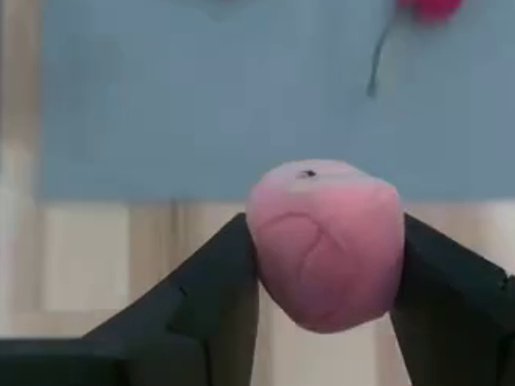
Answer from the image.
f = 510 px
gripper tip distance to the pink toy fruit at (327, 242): 0.9 in.
